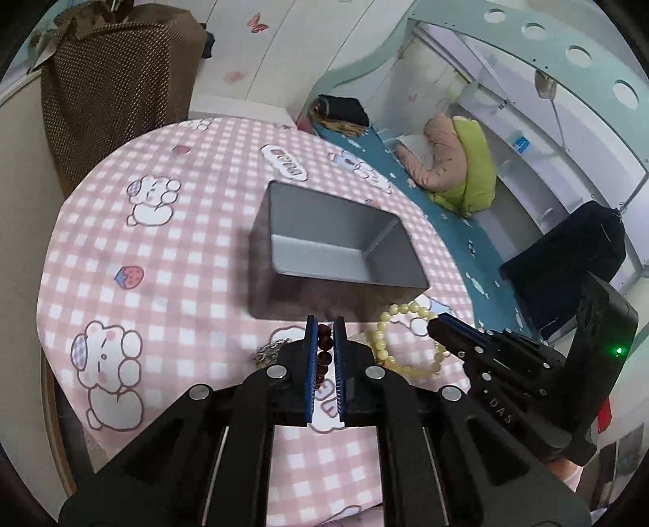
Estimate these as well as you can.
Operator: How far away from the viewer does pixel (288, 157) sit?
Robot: From the viewpoint of this photo, pixel (288, 157) is 37 cm away.
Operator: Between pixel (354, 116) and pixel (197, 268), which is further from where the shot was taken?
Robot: Comparing pixel (197, 268) with pixel (354, 116), the object at greater depth is pixel (354, 116).
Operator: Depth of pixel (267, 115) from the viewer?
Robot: The camera depth at pixel (267, 115) is 118 cm.
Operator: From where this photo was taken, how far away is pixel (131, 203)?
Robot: Pixel (131, 203) lies at roughly 19 cm from the camera.
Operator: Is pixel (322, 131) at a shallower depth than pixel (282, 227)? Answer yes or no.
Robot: No.
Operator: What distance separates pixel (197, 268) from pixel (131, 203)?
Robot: The distance of pixel (197, 268) from pixel (131, 203) is about 11 cm.
